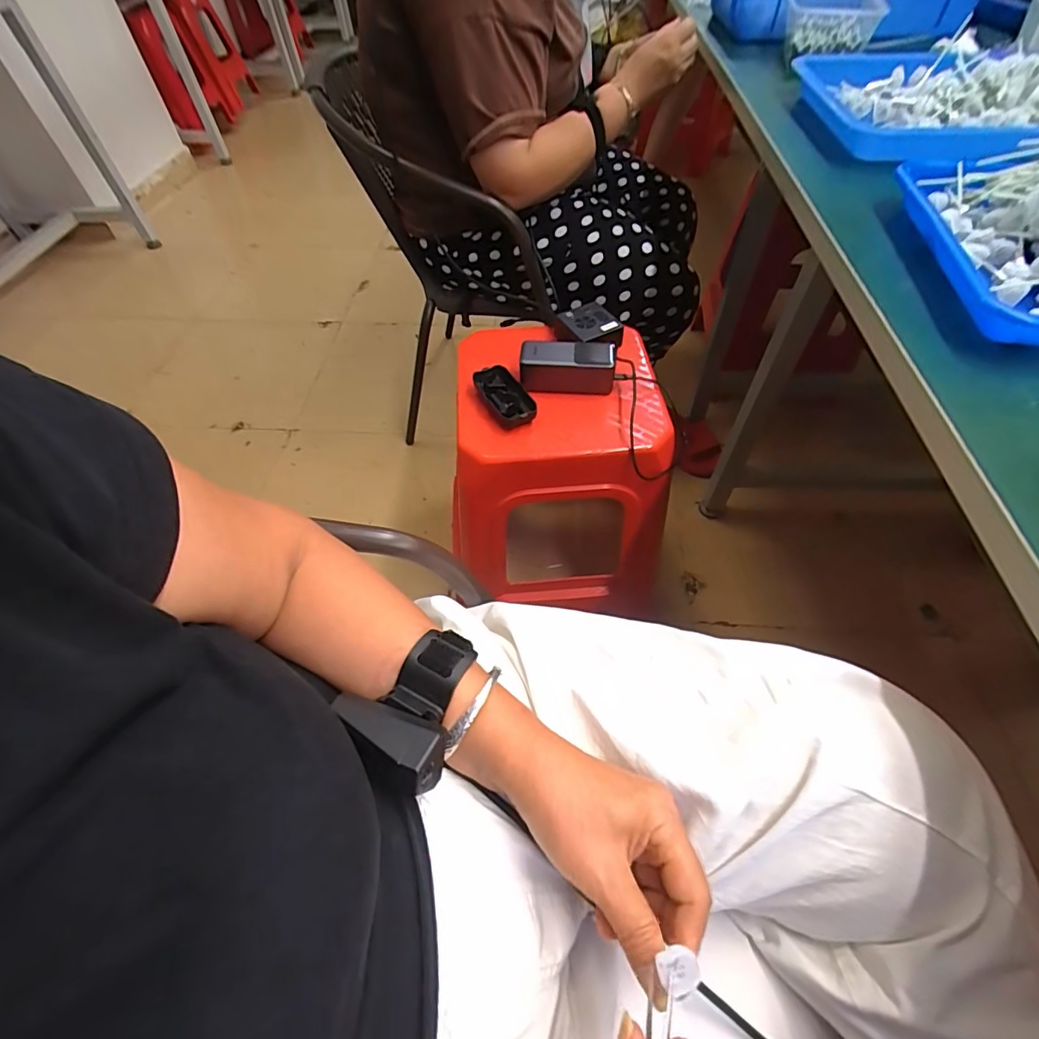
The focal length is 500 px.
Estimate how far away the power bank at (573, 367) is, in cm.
71.2
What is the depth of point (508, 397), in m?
0.678
